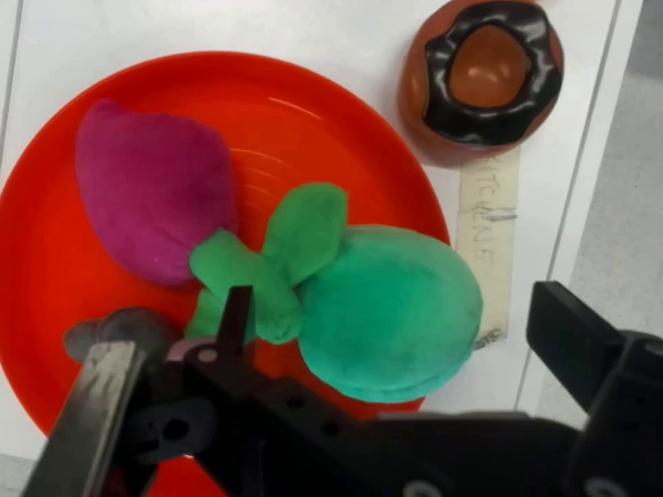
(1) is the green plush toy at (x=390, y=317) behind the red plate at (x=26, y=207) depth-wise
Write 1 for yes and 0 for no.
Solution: 0
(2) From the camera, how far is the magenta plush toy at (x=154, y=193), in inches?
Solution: roughly 6.7 inches
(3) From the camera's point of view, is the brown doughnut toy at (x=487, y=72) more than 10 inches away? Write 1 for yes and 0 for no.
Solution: 0
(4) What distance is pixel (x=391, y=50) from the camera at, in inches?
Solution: roughly 8.5 inches
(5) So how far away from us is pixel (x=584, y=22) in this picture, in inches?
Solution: roughly 8.6 inches
